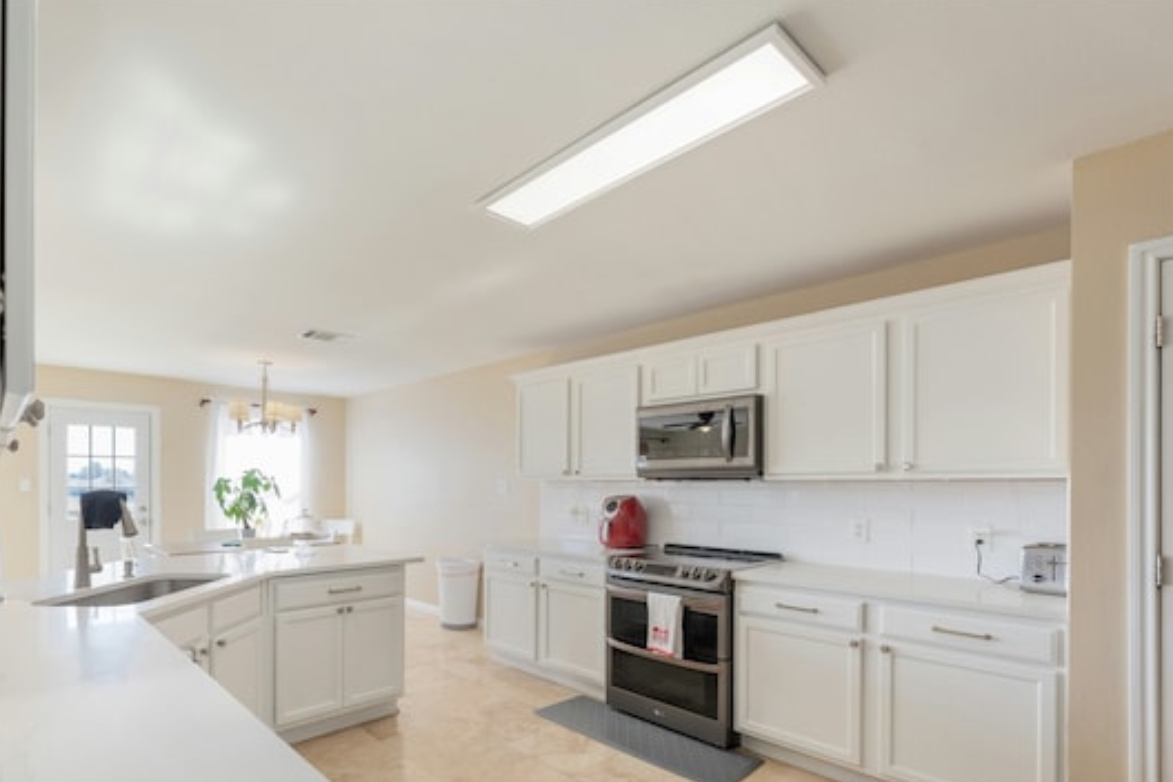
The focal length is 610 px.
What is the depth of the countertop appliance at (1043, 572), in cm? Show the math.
Edge pixels: (1043, 542), (1043, 593)
True span ≈ 19.6 cm
Span in pixels = 593 - 542 = 51 px
Distance = focal length × true span / span in pixels = 610 × 19.6 / 51 = 234.4 cm
